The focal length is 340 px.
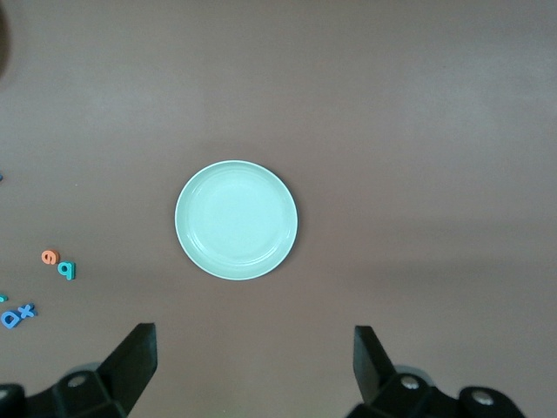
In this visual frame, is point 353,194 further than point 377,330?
No

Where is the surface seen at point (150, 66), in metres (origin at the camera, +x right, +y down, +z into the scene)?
(-0.207, -0.227, 0.529)

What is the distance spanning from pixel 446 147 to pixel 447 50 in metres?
0.147

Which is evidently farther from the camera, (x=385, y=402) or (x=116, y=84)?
(x=116, y=84)

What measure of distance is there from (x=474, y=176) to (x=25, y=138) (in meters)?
0.744

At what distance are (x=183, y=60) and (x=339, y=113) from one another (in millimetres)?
260

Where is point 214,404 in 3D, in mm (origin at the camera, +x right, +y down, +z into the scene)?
(-126, 368, 634)

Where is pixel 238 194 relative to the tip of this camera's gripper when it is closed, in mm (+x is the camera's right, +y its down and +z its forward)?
(-59, -85, 389)

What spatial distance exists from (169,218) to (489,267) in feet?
1.805

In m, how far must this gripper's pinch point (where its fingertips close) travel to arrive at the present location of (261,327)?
0.463

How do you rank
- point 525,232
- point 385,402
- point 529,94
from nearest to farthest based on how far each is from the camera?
point 385,402, point 529,94, point 525,232

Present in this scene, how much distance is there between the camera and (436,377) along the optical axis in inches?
23.79

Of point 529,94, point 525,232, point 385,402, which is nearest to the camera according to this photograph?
point 385,402

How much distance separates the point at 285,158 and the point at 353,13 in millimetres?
242

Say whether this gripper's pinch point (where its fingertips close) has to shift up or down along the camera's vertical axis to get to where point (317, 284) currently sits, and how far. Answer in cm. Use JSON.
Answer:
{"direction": "down", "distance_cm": 6.8}

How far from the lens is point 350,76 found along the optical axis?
0.522m

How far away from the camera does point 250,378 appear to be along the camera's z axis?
621 millimetres

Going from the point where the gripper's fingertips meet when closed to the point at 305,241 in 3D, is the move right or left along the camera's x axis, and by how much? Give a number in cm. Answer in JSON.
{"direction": "right", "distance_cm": 5.3}

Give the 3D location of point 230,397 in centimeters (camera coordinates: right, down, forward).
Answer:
(-9.5, 35.2, 63.0)

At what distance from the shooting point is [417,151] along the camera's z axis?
1.767 ft

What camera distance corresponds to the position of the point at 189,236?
56.1 cm

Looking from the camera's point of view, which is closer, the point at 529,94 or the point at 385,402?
the point at 385,402

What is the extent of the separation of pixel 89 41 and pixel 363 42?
42.9cm

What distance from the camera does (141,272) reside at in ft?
1.943

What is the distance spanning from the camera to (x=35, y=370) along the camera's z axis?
25.01 inches

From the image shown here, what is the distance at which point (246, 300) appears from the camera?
593 mm

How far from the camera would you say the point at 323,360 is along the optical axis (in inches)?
23.91
